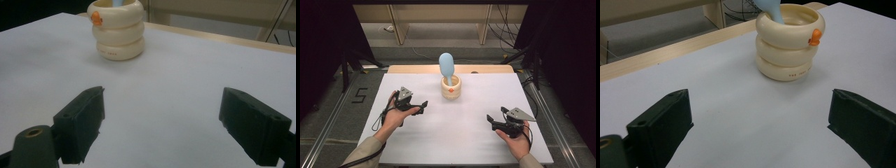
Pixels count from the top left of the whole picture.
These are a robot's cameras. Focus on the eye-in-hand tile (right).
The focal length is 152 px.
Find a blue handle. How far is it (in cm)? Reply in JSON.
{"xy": [772, 10], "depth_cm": 22.8}
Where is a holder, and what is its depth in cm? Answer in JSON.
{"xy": [789, 42], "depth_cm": 20.4}
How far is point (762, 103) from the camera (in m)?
0.24
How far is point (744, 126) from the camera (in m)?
0.21
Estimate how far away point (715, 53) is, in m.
0.33
